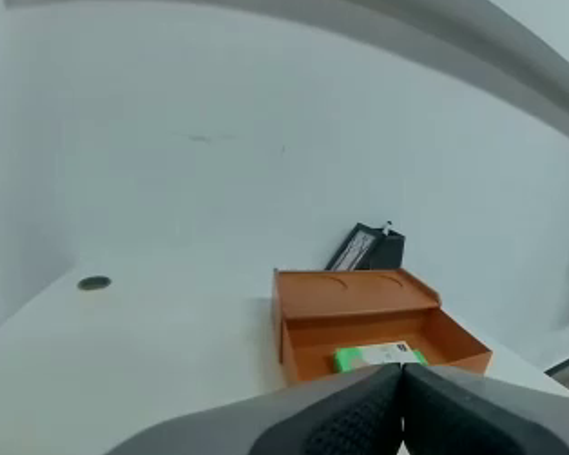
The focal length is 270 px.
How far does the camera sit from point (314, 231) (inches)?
Approximately 27.4 inches
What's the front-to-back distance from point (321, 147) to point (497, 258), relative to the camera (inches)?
Approximately 5.1 inches
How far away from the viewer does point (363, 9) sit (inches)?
Approximately 23.2 inches
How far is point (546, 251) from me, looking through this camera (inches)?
Approximately 32.3 inches
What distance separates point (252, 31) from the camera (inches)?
Approximately 23.3 inches
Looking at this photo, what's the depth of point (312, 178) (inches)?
Approximately 26.4 inches
